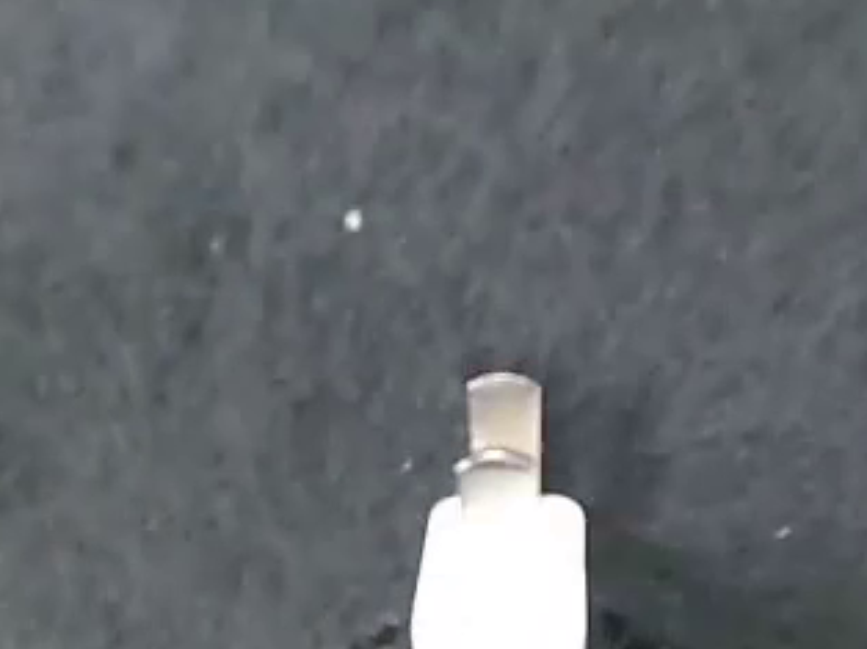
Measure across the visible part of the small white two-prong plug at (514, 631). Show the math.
Real span ≈ 1.6 cm
Opposite edges: (412, 631), (586, 631)
Span in pixels = 586 - 412 = 174 px
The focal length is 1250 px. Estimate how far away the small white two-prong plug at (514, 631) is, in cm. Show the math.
Depth = focal length * real span / span in pixels = 1250 * 1.6 / 174 = 11.5 cm
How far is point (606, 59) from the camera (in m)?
0.102
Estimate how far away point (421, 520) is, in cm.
11.9
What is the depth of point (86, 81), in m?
0.103
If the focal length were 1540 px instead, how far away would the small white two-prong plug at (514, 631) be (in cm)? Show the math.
Depth = focal length * real span / span in pixels = 1540 * 1.6 / 174 = 14.2 cm
